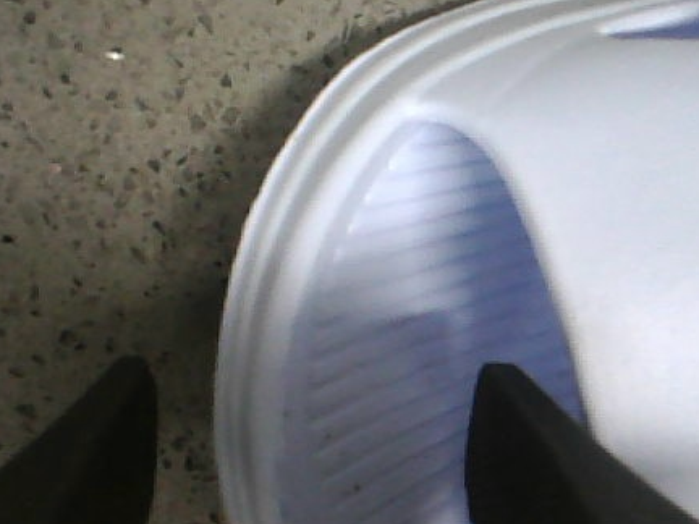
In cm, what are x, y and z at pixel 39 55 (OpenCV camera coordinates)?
(-5.0, -3.3, 12.5)

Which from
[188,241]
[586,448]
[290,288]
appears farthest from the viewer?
[188,241]

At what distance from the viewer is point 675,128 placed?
116 millimetres

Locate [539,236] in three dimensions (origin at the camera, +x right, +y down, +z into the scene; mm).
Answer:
(26, -4, 112)

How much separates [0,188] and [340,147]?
0.055 m

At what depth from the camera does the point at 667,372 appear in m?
0.115

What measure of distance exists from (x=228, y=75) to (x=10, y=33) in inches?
1.40

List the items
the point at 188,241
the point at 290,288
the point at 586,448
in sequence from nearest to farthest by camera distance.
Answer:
the point at 586,448, the point at 290,288, the point at 188,241

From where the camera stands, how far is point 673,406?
116mm

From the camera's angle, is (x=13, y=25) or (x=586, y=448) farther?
(x=13, y=25)

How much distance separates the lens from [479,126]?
0.116 meters

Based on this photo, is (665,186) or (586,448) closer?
(586,448)

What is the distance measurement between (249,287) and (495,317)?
0.134 feet

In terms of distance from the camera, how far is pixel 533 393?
0.346ft

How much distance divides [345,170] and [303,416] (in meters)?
0.036

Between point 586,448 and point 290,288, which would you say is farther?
point 290,288

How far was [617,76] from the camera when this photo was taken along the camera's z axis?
11.9 cm

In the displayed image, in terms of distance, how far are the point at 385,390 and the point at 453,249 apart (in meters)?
0.024

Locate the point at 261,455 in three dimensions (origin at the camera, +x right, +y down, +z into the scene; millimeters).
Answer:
(-12, 27, 115)

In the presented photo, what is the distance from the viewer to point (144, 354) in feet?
0.448

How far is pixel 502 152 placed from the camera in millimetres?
114

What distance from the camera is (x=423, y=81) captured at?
0.122 metres
